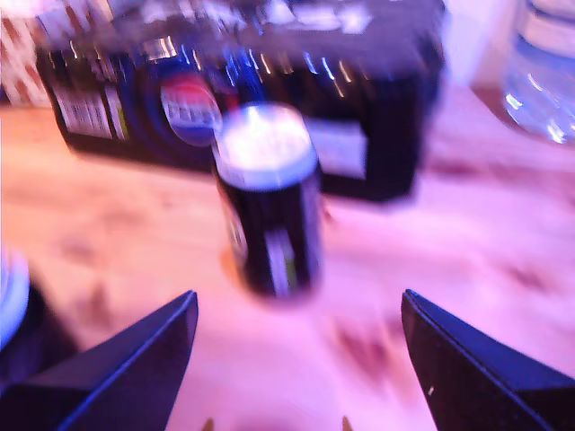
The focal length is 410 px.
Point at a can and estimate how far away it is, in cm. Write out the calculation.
Location: (264, 153)
Endpoints: (224, 206), (318, 195)
Size in pixels = sqrt((318 - 224)^2 + (206 - 195)^2) = 95 px
Actual size ≈ 5.9 cm
Depth = focal length * actual size / size in pixels = 410 * 5.9 / 95 = 25.5 cm
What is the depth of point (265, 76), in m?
0.34
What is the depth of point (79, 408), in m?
0.07
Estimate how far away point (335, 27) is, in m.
0.41
